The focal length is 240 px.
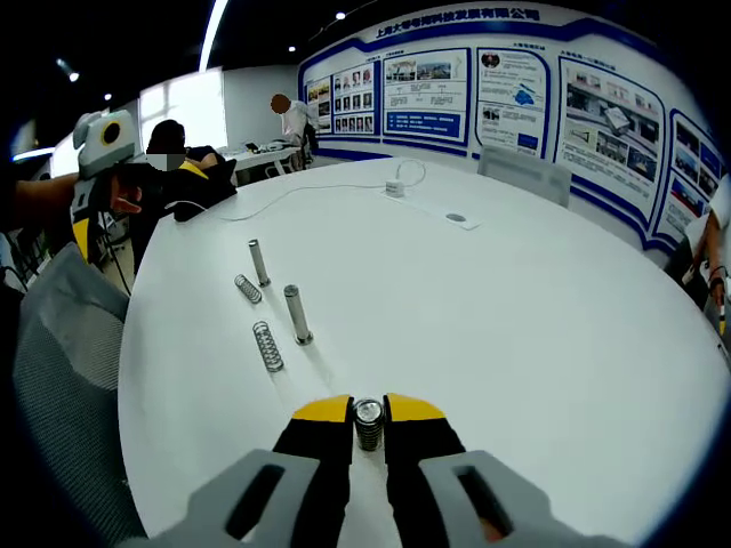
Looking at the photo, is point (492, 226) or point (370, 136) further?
point (370, 136)

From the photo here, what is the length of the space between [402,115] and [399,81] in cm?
45.0

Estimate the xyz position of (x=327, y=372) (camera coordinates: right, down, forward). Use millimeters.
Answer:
(-34, 73, 183)

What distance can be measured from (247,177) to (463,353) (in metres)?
2.715

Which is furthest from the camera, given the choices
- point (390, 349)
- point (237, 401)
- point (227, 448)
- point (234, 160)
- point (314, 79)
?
point (314, 79)

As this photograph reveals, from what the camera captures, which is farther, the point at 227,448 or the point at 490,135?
the point at 490,135

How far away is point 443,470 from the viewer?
0.047m

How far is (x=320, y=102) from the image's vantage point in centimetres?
319.9

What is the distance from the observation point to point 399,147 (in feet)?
8.328

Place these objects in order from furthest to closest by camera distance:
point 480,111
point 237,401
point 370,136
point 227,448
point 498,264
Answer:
point 370,136, point 480,111, point 498,264, point 237,401, point 227,448

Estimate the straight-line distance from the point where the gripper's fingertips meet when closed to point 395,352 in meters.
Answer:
0.077

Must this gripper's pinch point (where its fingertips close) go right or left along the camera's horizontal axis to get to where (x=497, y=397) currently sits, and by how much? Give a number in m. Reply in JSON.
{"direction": "right", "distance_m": 0.098}

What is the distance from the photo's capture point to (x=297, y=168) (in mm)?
2352

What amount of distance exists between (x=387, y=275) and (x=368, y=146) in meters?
3.213

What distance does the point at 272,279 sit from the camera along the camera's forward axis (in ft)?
0.934

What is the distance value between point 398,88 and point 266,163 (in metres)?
1.699

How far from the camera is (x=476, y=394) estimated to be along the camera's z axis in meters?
0.162

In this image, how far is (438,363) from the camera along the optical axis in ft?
0.620

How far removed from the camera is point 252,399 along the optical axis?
158 millimetres

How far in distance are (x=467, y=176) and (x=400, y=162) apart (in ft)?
1.079

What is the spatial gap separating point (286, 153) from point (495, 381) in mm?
2354

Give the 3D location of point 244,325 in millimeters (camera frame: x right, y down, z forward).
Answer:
(-127, 44, 221)

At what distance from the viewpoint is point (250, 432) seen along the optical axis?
135 millimetres

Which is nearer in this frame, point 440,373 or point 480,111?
point 440,373

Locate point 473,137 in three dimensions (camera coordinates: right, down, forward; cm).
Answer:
(95.9, -134.4, 178.5)

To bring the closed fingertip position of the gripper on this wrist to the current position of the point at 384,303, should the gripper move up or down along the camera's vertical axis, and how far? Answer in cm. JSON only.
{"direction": "up", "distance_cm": 4.0}

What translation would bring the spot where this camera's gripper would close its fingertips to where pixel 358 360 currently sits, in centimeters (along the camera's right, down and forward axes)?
(-1.4, 0.3, 6.8)
